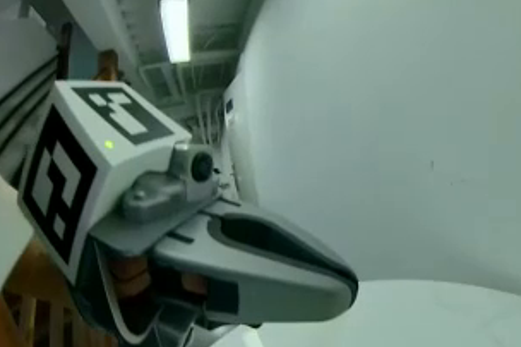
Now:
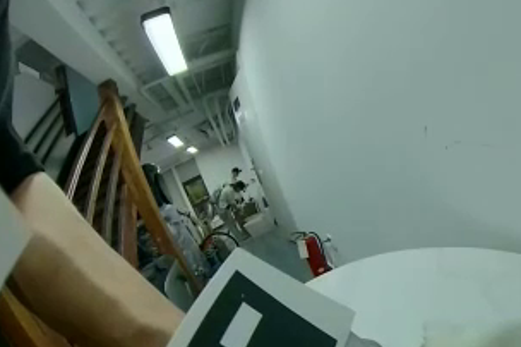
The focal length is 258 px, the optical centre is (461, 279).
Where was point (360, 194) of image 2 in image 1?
[348, 218]
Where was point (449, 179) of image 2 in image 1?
[451, 216]
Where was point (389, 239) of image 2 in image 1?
[373, 267]
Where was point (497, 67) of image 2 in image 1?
[518, 118]
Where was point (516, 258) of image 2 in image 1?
[513, 300]
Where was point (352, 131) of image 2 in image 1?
[352, 153]
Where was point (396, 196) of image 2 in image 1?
[389, 225]
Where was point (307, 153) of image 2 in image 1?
[297, 168]
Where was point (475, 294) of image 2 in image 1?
[476, 332]
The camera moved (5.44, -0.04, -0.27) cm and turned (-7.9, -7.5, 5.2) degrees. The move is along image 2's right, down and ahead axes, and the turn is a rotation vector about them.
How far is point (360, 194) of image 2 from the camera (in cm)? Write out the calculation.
In image 1: (348, 218)
Lens distortion: too large to triangulate
Estimated depth ≈ 86.1 cm
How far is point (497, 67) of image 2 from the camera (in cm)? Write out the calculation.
In image 1: (518, 118)
Lens distortion: too large to triangulate
Estimated depth ≈ 30.7 cm
